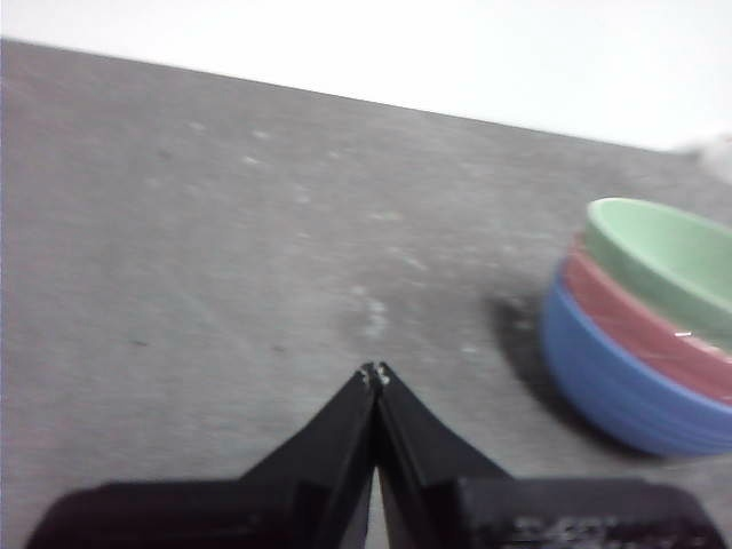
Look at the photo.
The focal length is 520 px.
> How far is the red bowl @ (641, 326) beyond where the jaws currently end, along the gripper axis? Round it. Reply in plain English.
Approximately 0.11 m.
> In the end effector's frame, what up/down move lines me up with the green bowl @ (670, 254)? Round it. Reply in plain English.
You'd move 0.04 m down.
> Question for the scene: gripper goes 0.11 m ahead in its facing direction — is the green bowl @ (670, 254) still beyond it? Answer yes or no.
yes
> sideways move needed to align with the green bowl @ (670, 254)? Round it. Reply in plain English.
Probably 0.20 m to the right.
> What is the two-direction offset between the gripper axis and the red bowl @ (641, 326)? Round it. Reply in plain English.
It's 0.13 m to the right and 0.04 m down in the gripper's frame.
